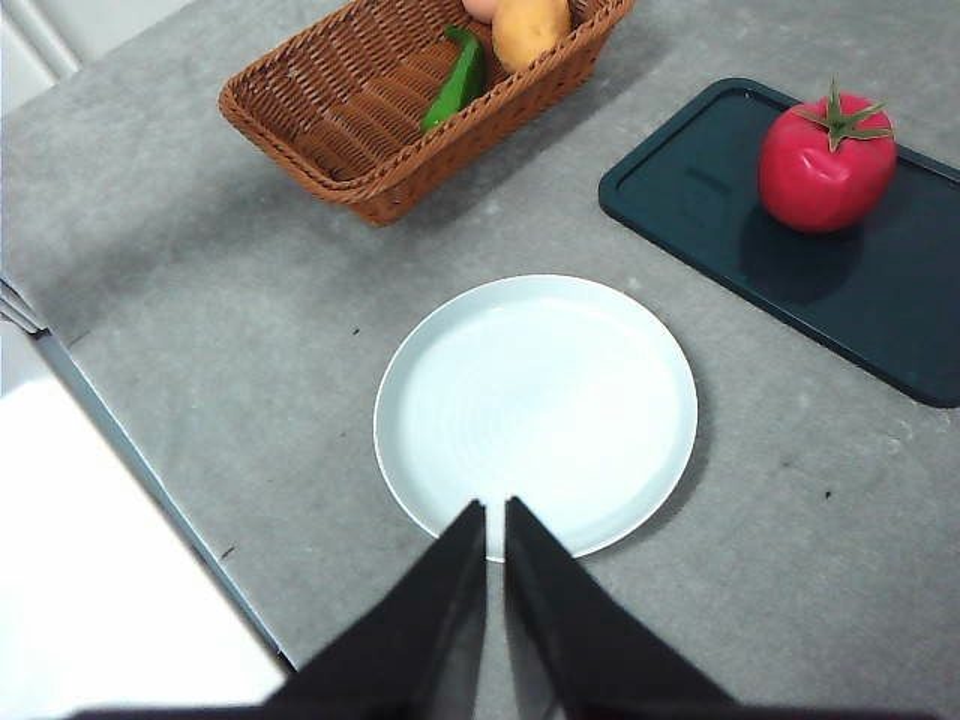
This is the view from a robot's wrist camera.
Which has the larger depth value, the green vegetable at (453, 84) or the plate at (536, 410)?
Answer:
the green vegetable
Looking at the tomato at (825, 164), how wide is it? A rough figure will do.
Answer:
about 8 centimetres
